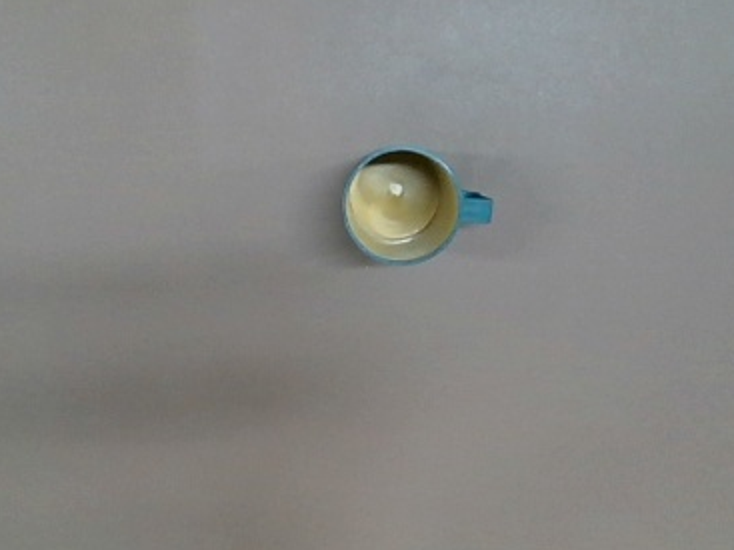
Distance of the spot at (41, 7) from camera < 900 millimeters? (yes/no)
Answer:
Yes
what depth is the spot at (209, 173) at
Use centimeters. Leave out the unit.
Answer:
62.3
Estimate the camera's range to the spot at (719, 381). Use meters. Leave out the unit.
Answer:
0.651
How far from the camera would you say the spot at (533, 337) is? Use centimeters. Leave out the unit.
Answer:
64.6
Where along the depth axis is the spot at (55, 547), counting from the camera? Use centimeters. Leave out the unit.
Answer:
68.6
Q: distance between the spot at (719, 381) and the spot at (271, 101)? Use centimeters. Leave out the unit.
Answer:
43.6
